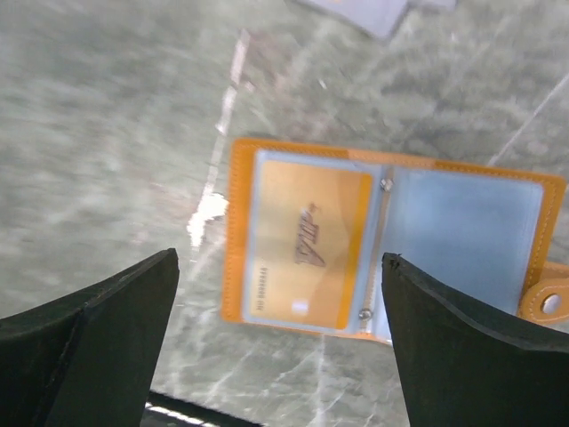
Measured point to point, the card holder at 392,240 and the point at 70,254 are 18.4 cm apart.
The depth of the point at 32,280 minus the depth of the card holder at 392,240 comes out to 3.9 cm.
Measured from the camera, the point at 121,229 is 22.0 cm away.
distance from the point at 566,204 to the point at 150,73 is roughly 22.1 cm
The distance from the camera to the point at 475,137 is 18.7 cm.
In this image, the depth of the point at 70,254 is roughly 22.7 cm.
